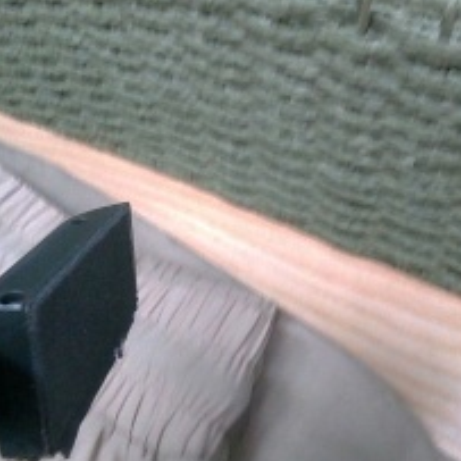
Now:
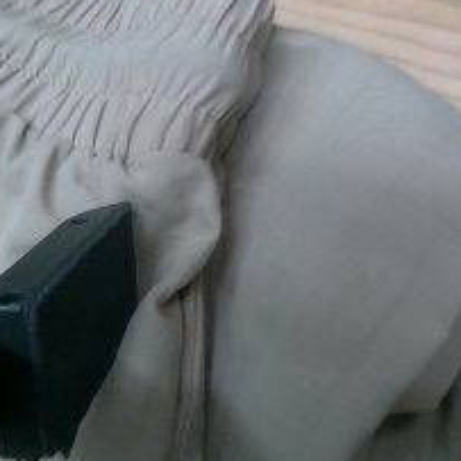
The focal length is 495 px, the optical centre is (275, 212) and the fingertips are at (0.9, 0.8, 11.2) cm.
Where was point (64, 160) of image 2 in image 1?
[107, 440]
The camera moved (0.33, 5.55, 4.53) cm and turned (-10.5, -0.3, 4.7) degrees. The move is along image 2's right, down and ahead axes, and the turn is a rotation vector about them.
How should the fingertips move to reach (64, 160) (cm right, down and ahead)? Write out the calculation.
Same point in image 1: (107, 440)
Lens distortion: small
With the camera's turn undone = (107, 440) rotated by (10.5, 0.3, -4.7) degrees = (135, 349)
Parallax in y = 349 - 160 = 189 px
Pixels from centre = 349 - 212 = 137 px
Depth = (focal length * move down - pixels from centre * move ahead) / parallax = (495 * 5.55 - 137 * 4.53) / 189 = (2747.25 - 620.61) / 189 = 2126.64 / 189 = 11.3 cm
Right of the camera = (x - centre x) * depth / focal length = (64 - 275) * 11.3 / 495 = -4.8 cm
Down from the camera = (y - centre y) * depth / focal length = (160 - 212) * 11.3 / 495 = -1.2 cm
Offset = (right, down, depth) - fingertips = (-4.8, -1.2, 11.3) - (0.9, 0.8, 11.2) = (-5.7, -2.0, 0.1) cm
Between the fingers? no
